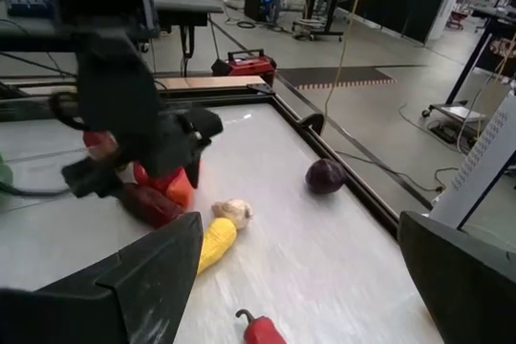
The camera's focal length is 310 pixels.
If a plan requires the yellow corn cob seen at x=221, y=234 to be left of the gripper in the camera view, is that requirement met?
yes
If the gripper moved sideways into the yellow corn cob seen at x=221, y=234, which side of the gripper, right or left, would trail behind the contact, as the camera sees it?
right
